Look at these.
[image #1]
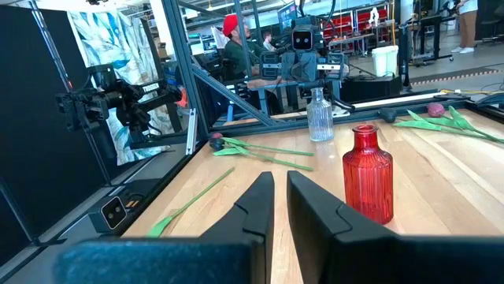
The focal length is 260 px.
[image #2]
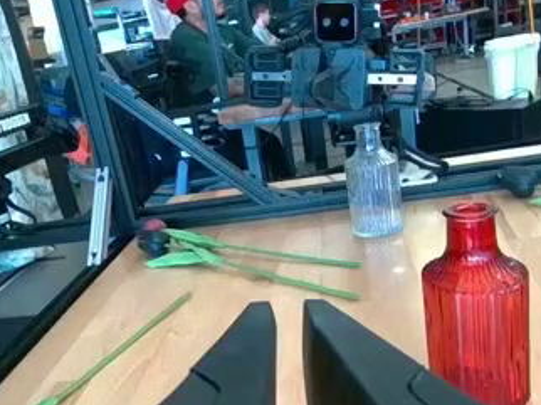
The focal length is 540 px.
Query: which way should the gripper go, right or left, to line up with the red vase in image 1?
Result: Right
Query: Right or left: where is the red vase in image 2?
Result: Right
